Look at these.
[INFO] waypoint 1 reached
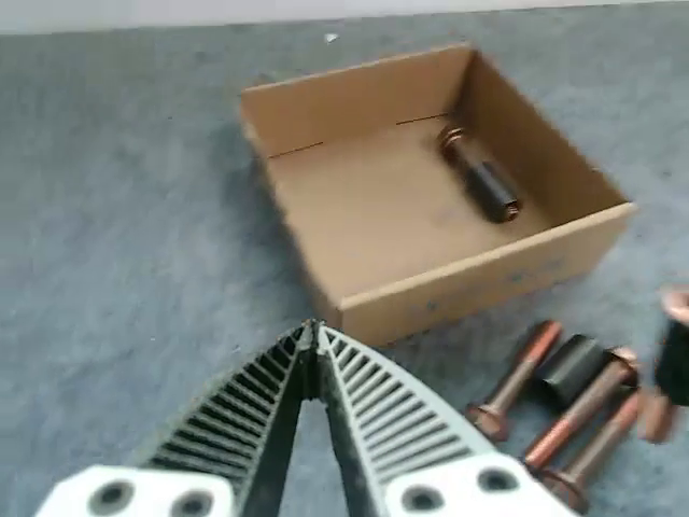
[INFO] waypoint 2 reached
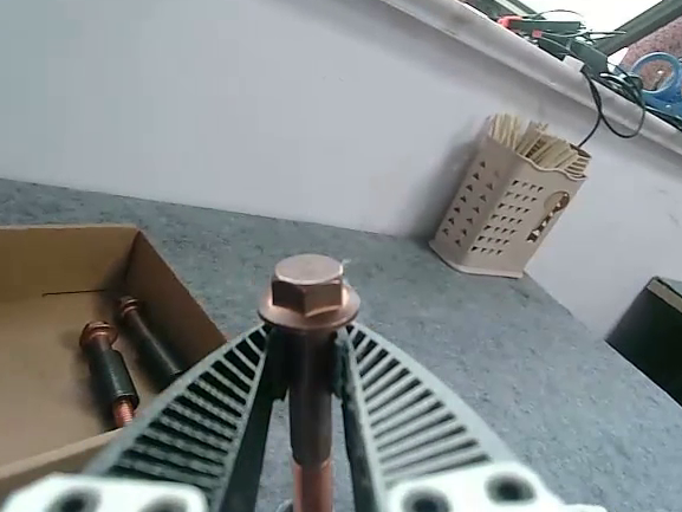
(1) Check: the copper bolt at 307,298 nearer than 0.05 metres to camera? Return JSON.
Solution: {"answer": false}
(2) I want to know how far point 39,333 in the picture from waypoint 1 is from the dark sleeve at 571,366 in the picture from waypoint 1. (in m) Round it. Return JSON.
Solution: {"answer_m": 0.25}
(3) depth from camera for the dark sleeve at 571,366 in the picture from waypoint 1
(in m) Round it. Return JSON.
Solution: {"answer_m": 0.22}
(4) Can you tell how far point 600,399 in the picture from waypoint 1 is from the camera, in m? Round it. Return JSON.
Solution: {"answer_m": 0.21}
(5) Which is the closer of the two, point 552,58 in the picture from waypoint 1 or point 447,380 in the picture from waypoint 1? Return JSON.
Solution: {"answer": "point 447,380 in the picture from waypoint 1"}
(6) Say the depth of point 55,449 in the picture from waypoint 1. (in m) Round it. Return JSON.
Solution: {"answer_m": 0.21}
